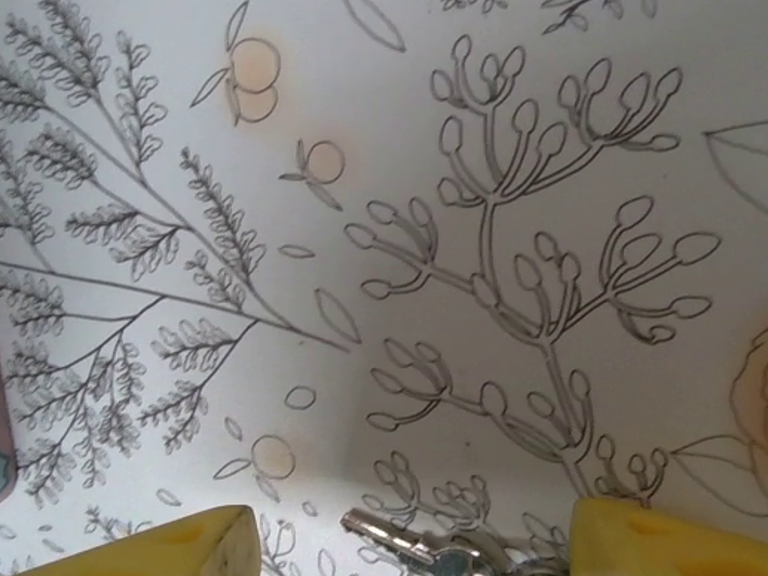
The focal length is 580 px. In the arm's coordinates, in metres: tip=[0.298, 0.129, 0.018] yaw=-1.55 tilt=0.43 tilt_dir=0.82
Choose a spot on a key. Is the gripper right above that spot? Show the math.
Key: at (427, 547)
Where the gripper would land: (428, 506)
Error right in the picture ≈ 0.000 m
Error up in the picture ≈ -0.008 m
Picture right, in the arm's axes = (cos(yaw), sin(yaw)) = (cos(-1.55), sin(-1.55)) = (0.021, -1.000)
Picture up, in the arm's axes = (-sin(yaw), cos(yaw)) = (1.000, 0.021)
Move = error right · picture right + error up · picture up = 0.000 · (0.021, -1.000) + (-0.008) · (1.000, 0.021) = (-0.008, 0.000) m
New position = tip + move = (0.298, 0.129) + (-0.008, 0.000) = (0.290, 0.129) m
Distance to move = √((-0.008)² + 0.000²) = 0.008 m
Lined up (within 0.02 m)? 0.008 < 0.02, so yes
